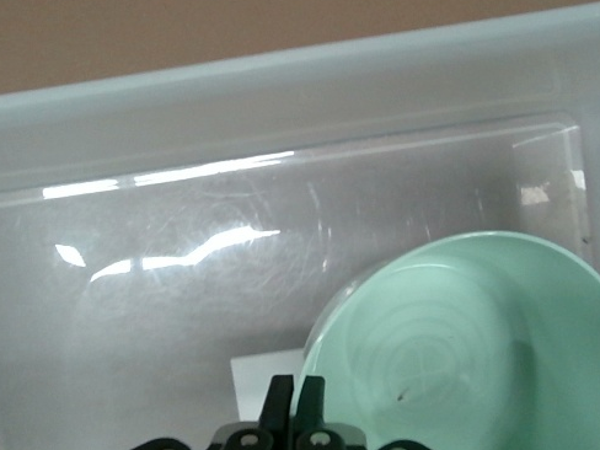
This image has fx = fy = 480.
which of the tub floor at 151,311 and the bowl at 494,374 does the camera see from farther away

The tub floor

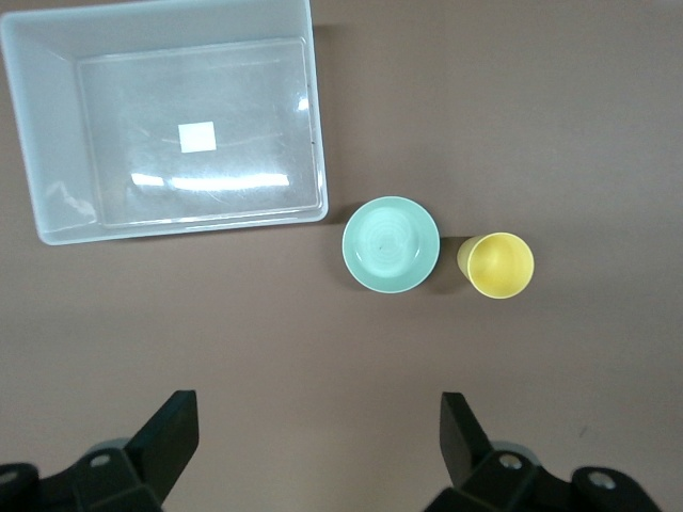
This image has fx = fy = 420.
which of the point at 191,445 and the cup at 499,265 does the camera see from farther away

The cup at 499,265

